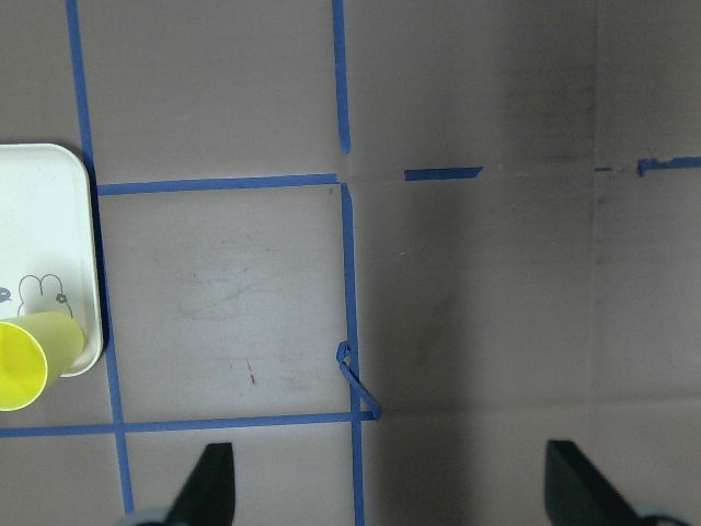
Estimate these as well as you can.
For the fingertips to be even with the cup, the arm must advance 0.255 m.
To be in line with the cup, the fingertips should slide 0.269 m to the left.
